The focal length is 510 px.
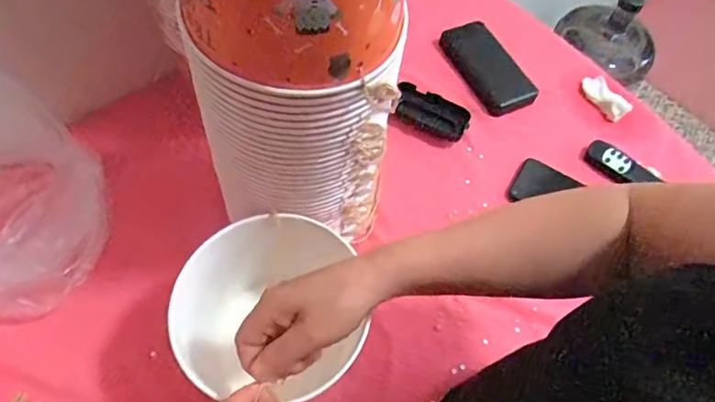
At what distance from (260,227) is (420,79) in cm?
36.9

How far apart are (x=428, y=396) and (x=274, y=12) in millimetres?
405

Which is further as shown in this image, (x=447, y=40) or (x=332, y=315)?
(x=447, y=40)

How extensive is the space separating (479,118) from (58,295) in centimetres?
54.5

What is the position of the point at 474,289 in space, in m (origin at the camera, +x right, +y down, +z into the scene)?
(0.088, 0.067, 0.387)

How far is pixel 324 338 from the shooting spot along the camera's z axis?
0.353m

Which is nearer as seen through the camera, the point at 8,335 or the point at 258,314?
the point at 258,314

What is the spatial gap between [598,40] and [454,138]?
858mm

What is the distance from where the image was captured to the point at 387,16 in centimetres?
32.1

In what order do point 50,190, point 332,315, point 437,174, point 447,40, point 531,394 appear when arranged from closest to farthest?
1. point 332,315
2. point 531,394
3. point 50,190
4. point 437,174
5. point 447,40

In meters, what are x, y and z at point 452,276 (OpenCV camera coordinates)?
(0.069, 0.055, 0.376)

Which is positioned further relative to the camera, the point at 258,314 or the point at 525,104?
the point at 525,104

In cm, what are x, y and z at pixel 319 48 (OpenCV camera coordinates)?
(-2.3, -9.2, 30.8)

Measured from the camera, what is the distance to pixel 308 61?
0.317 m

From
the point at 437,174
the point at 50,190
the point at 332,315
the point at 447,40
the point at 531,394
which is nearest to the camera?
the point at 332,315

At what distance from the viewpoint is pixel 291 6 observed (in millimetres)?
283

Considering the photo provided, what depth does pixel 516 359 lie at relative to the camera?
460 millimetres

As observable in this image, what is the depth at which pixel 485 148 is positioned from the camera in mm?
684

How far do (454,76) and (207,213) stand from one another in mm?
393

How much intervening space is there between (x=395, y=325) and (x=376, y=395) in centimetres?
7.5

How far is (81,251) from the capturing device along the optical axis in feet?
1.721

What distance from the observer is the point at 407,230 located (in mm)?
620

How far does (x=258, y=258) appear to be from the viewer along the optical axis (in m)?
0.464
